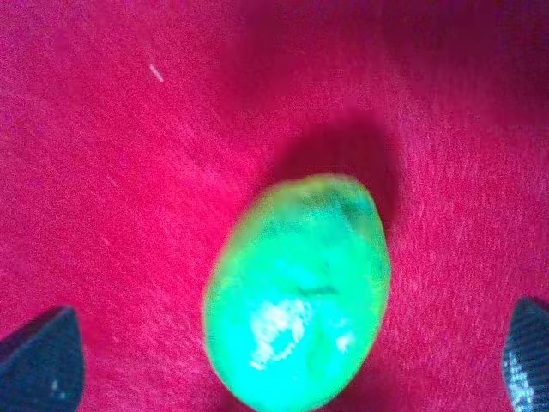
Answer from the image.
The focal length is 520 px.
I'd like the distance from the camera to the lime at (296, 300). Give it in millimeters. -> 162 millimeters
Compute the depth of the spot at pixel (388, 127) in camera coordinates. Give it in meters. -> 0.203 meters
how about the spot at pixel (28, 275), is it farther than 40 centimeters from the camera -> No
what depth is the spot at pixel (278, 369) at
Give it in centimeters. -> 16.6 centimeters
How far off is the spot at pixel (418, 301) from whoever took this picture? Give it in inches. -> 8.9 inches
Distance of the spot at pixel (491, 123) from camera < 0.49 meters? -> Yes
